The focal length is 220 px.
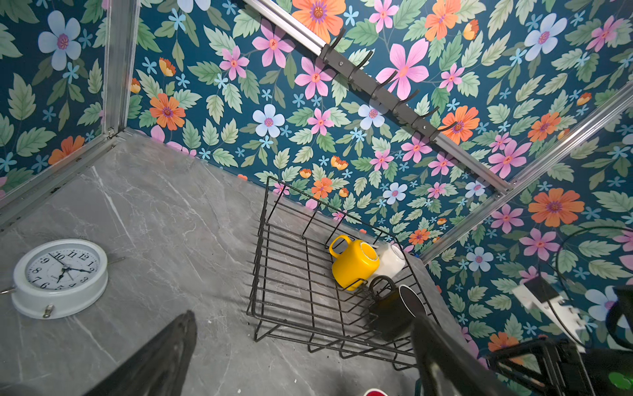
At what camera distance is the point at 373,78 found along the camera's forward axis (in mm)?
572

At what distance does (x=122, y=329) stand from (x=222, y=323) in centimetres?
13.5

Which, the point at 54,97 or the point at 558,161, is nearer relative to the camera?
the point at 54,97

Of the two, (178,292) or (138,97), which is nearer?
(178,292)

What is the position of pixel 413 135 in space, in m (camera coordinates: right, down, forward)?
(0.338, -0.186, 0.680)

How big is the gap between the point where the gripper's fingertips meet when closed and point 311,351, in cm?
38.9

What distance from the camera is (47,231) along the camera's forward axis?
0.334 m

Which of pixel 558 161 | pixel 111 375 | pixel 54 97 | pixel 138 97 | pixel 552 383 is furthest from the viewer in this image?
pixel 558 161

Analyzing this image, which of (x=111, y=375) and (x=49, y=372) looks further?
(x=49, y=372)

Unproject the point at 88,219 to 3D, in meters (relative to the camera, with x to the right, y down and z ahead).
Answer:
(-0.366, 0.029, 0.376)

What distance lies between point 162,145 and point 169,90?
138mm

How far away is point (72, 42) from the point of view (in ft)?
1.316

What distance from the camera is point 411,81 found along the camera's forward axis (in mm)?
581

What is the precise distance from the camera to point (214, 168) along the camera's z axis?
25.45 inches

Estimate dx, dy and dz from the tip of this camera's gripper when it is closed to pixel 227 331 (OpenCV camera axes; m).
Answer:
(-0.126, 0.154, 0.275)

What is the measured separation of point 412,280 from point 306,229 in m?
0.458

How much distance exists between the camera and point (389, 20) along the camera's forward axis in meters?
0.506

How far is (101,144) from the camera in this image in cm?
53.5

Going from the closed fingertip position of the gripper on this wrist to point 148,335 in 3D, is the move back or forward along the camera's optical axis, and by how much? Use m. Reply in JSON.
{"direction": "forward", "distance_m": 0.218}

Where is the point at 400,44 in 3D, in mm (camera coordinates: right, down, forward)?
(235, -354, 534)

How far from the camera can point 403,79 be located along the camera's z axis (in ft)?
1.899

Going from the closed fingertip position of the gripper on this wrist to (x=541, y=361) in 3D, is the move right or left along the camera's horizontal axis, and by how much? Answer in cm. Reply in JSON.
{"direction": "right", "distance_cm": 31.7}

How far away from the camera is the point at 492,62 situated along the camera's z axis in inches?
22.31

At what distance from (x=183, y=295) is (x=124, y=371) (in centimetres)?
35.9

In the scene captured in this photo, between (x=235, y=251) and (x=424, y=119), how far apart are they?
59.2 centimetres

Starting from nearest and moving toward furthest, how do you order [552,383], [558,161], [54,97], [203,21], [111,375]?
[111,375] < [552,383] < [54,97] < [203,21] < [558,161]

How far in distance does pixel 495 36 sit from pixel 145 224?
0.875m
